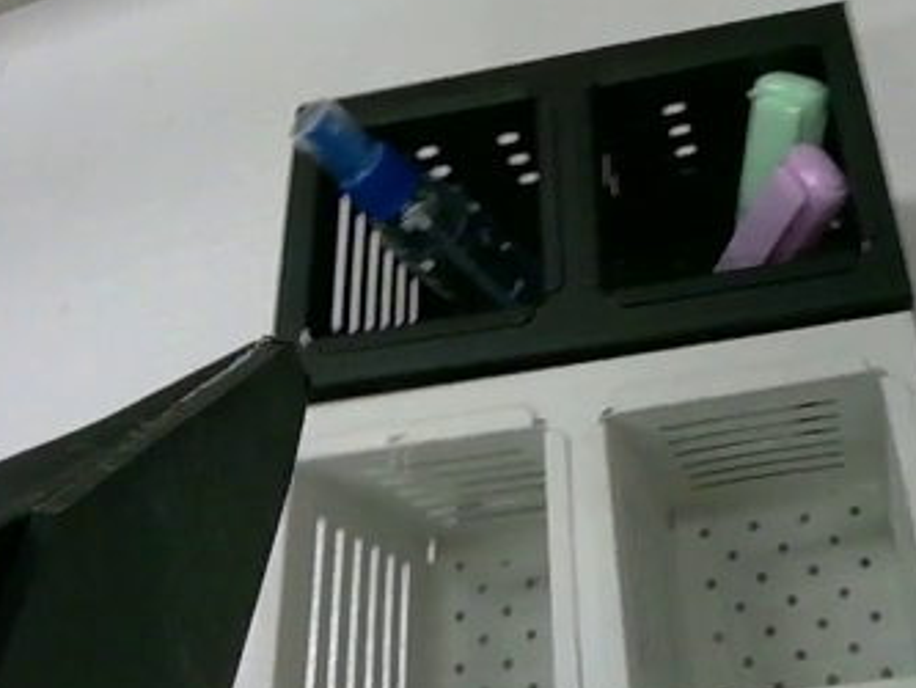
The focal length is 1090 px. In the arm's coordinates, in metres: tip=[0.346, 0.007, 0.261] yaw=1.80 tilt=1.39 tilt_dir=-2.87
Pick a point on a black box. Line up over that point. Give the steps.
Black box: at (598, 152)
Spot straight below the gripper: (766, 643)
Offset right in the picture ≈ -0.036 m
Offset up in the picture ≈ 0.129 m
Picture right, in the arm's axes = (cos(yaw), sin(yaw)) = (cos(1.80), sin(1.80)) = (-0.227, 0.974)
Picture up, in the arm's axes = (-sin(yaw), cos(yaw)) = (-0.974, -0.227)
Move = offset right · picture right + offset up · picture up = -0.036 · (-0.227, 0.974) + 0.129 · (-0.974, -0.227) = (-0.117, -0.064) m
Target = tip + move = (0.346, 0.007) + (-0.117, -0.064) = (0.229, -0.057) m
Distance to move = √((-0.117)² + (-0.064)²) = 0.133 m
Lined up already (within 0.02 m)? 0.133 ≥ 0.02, so no
